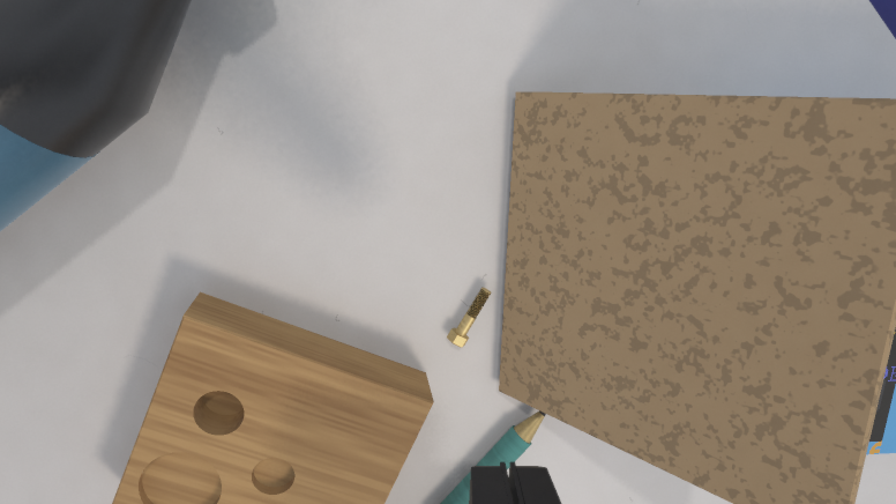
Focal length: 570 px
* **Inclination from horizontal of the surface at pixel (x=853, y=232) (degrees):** 52 deg
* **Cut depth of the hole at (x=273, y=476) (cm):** 0.4 centimeters
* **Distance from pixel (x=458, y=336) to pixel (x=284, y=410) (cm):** 6.1 centimeters
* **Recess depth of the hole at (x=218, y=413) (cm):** 1.1 centimeters
